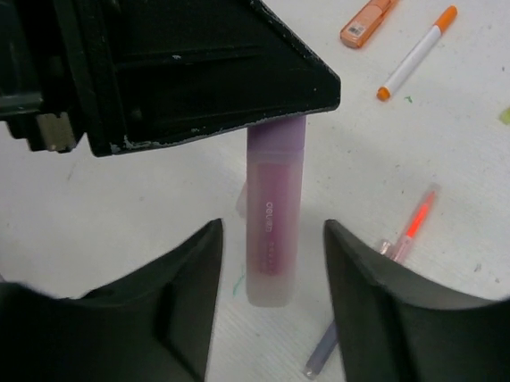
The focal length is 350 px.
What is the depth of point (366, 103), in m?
0.34
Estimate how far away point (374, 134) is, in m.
0.32
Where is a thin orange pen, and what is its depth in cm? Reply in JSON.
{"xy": [413, 220], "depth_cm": 28.6}
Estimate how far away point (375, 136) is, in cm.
32.2
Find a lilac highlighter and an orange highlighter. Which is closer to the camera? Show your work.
Lilac highlighter: pixel (273, 221), depth ≈ 14.8 cm
Orange highlighter: pixel (371, 16), depth ≈ 35.7 cm
Depths: 14.8 < 35.7
Answer: lilac highlighter
